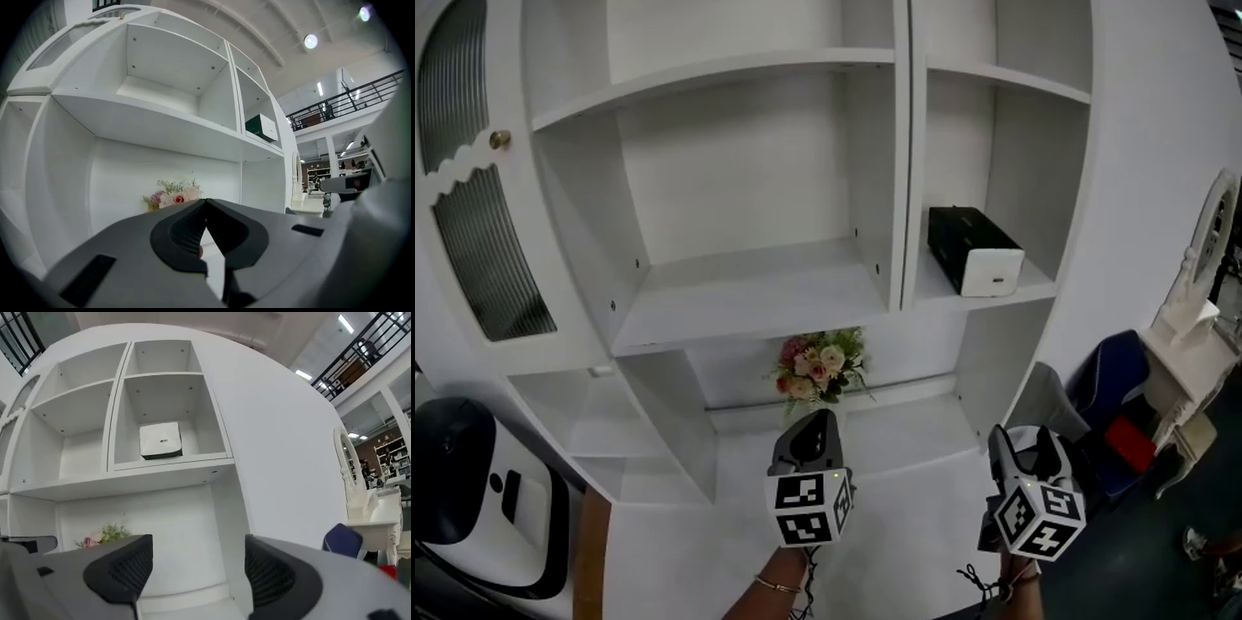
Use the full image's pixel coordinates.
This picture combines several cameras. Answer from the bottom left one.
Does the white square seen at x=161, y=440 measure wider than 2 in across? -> yes
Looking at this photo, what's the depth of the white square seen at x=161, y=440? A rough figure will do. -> ~10 in
